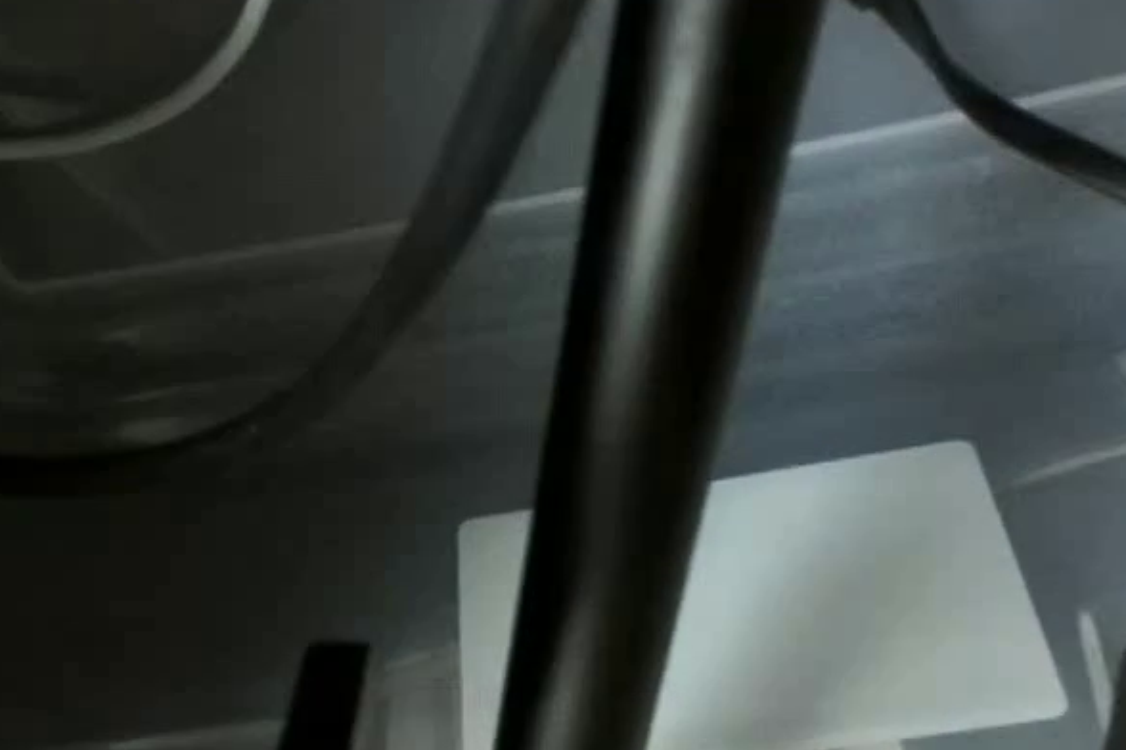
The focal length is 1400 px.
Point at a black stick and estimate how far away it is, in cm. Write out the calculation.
Position in the image: (657, 335)
Edge pixels: (559, 357), (729, 397)
Span in the image = √((729 − 559)² + (397 − 357)²) = 175 px
Real span ≈ 1.7 cm
Depth = focal length × real span / span in the image = 1400 × 1.7 / 175 = 13.6 cm
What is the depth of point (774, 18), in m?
0.12
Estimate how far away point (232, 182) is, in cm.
25.0
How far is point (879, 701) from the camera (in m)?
0.23
